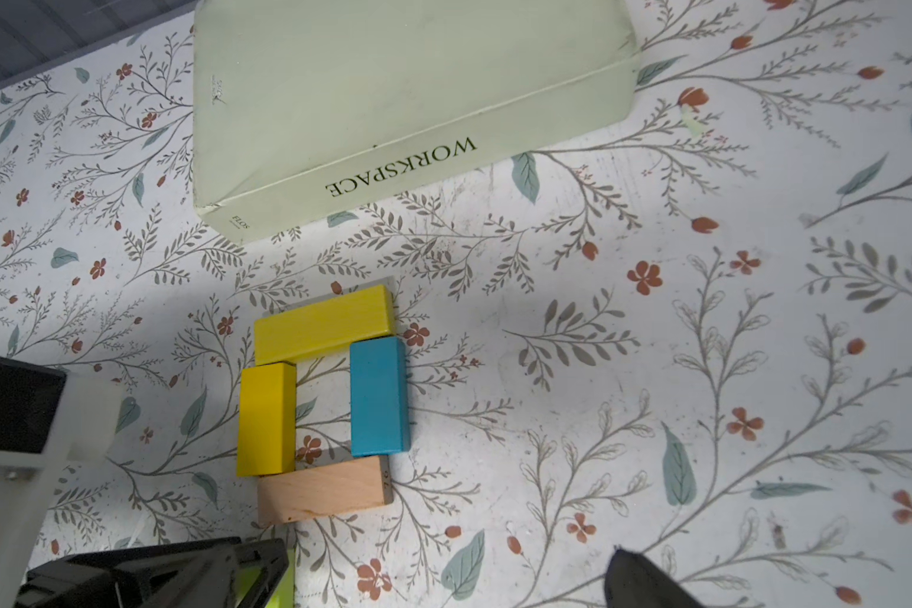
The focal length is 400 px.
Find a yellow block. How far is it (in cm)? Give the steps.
Position in the image: (311, 331)
Opposite edges: (255, 347), (392, 307)
Size in pixels = sqrt((392 - 255)^2 + (347 - 307)^2) = 143 px
Physical size: about 9.1 cm
Distance from the camera = focal length * physical size / size in pixels = 400 * 9.1 / 143 = 25.5 cm
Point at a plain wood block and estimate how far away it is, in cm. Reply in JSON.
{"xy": [339, 488], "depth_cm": 21.3}
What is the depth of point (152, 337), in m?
0.29
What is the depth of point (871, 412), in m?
0.17
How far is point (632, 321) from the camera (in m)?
0.21
